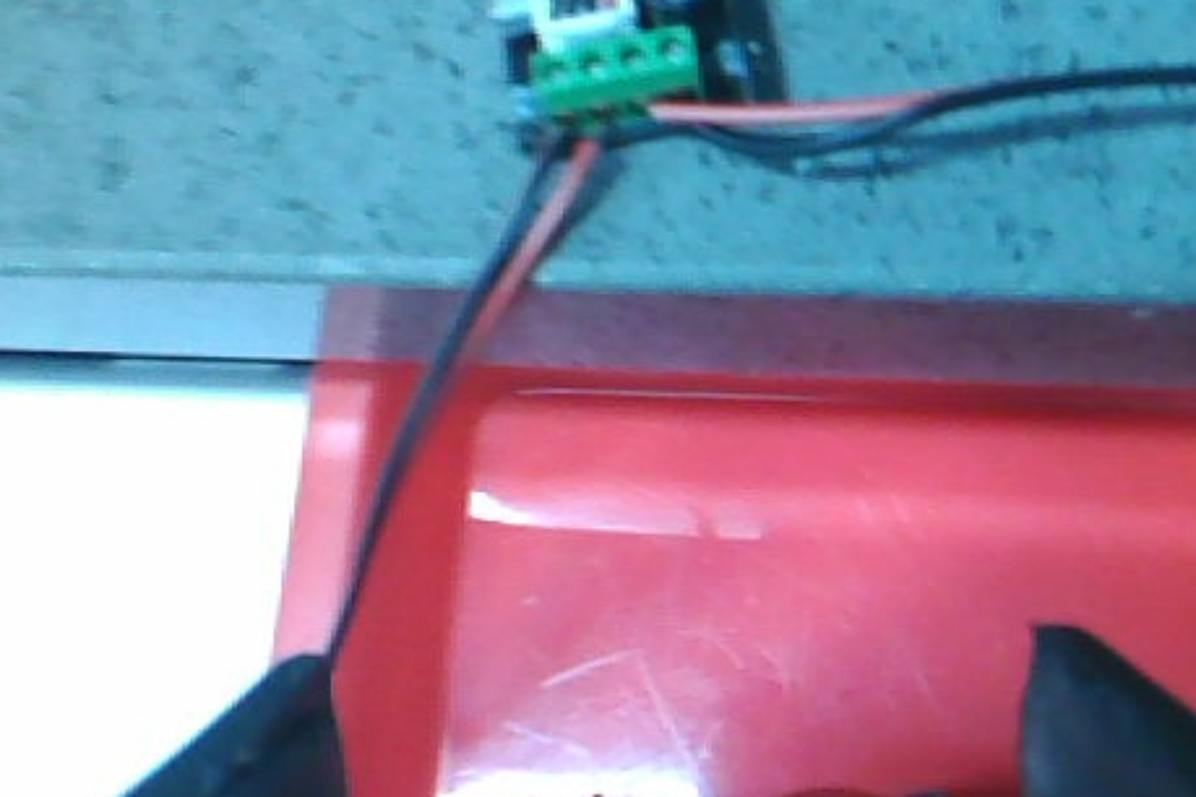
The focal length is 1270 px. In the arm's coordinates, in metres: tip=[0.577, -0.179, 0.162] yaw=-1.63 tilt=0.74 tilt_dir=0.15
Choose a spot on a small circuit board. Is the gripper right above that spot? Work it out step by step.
Small circuit board: pixel (681, 29)
Going straight down, the gripper lands at: (774, 778)
Error right in the image ≈ -0.001 m
Error up in the image ≈ 0.092 m
Image right, in the arm's axes = (cos(yaw), sin(yaw)) = (cos(-1.63), sin(-1.63)) = (-0.059, -0.998)
Image up, in the arm's axes = (-sin(yaw), cos(yaw)) = (0.998, -0.059)
Move = error right × image right + error up × image up = -0.001 × (-0.059, -0.998) + 0.092 × (0.998, -0.059) = (0.092, -0.004) m
Target = tip + move = (0.577, -0.179) + (0.092, -0.004) = (0.669, -0.183) m
Distance to move = √(0.092² + (-0.004)²) = 0.092 m
Lined up (within 0.02 m)? 0.092 ≥ 0.02, so no
